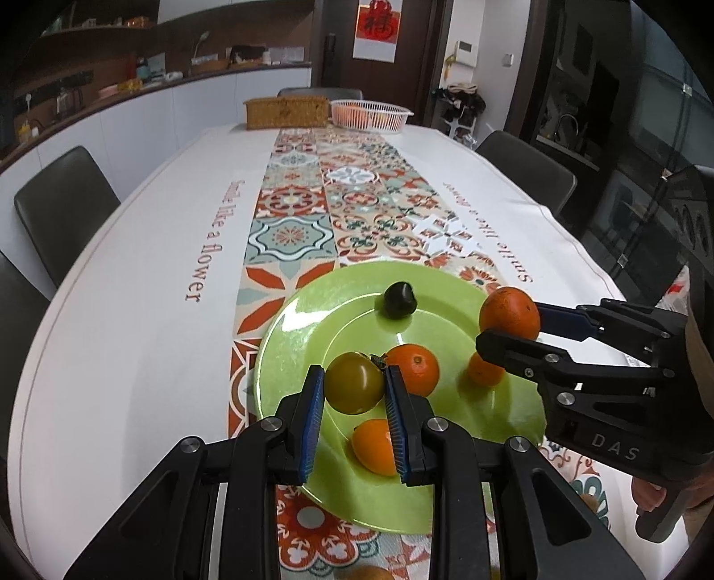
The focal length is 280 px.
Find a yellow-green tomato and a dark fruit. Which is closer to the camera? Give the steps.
Yellow-green tomato: at (353, 379), depth ~ 10.8 cm
Dark fruit: at (400, 303), depth ~ 21.5 cm
Depths: 10.8 < 21.5
Closer: yellow-green tomato
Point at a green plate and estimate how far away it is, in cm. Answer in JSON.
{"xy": [330, 319], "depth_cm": 21.1}
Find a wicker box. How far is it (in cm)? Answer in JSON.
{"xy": [268, 111], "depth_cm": 64.2}
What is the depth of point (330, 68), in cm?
149.9
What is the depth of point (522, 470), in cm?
5.3
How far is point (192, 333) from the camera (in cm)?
20.2
